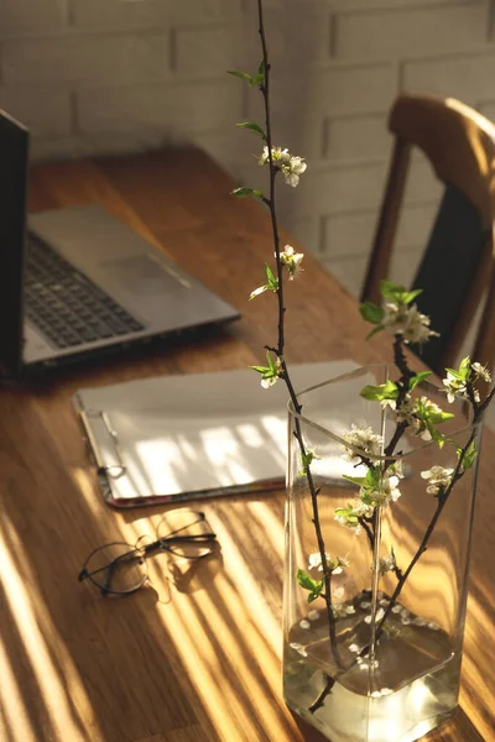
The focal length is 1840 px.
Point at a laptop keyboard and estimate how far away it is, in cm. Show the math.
Location: (69, 301)
Endpoints: (26, 264), (114, 336)
Size in the image = sqrt((114 - 26)^2 + (336 - 264)^2) = 114 px
Physical size: about 12.4 cm
Depth = focal length * physical size / size in the image = 1840 * 12.4 / 114 = 200.1 cm
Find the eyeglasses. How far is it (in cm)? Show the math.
Location: (133, 558)
Endpoints: (79, 581), (208, 526)
Size in the image = sqrt((208 - 79)^2 + (581 - 526)^2) = 140 px
Physical size: about 12.3 cm
Depth = focal length * physical size / size in the image = 1840 * 12.3 / 140 = 161.7 cm
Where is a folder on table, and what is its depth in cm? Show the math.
Location: (191, 433)
Endpoints: (92, 453), (354, 366)
Size in the image = sqrt((354 - 92)^2 + (453 - 366)^2) = 276 px
Physical size: about 26.4 cm
Depth = focal length * physical size / size in the image = 1840 * 26.4 / 276 = 176.0 cm
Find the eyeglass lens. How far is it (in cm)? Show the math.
Location: (116, 568)
Endpoints: (84, 567), (146, 569)
Size in the image = sqrt((146 - 84)^2 + (569 - 567)^2) = 62 px
Physical size: about 5.4 cm
Depth = focal length * physical size / size in the image = 1840 * 5.4 / 62 = 160.3 cm
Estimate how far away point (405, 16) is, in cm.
264.1
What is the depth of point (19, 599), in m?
1.565
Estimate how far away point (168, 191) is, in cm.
237.6
